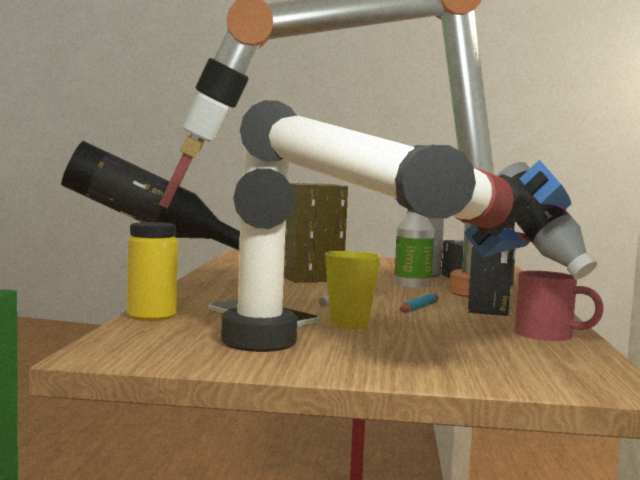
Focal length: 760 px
Camera-to-box near column 314, row 230 range?
Answer:
From where the picture was taken, the box near column 314, row 230 is about 1.28 m away.
Range to the bottle near column 142, row 195?
Answer:
In camera coordinates, the bottle near column 142, row 195 has a depth of 1.14 m.
Q: distance between the box near column 314, row 230 and the jar near column 152, row 271?
Answer:
Straight-line distance, the box near column 314, row 230 to the jar near column 152, row 271: 0.40 m.
Give me the range from the camera to the jar near column 152, row 271.
Answer:
Looking through the camera, the jar near column 152, row 271 is about 0.94 m away.
Is the spot at pixel column 278, row 113 less than 0.6 m from the camera?
Answer:
No.
For this image, is the spot at pixel column 121, row 253 less than 10 m away from the camera?
Answer:
Yes.
Find out if the spot at pixel column 1, row 291 is farther than 5 m from the camera
Answer:
No.
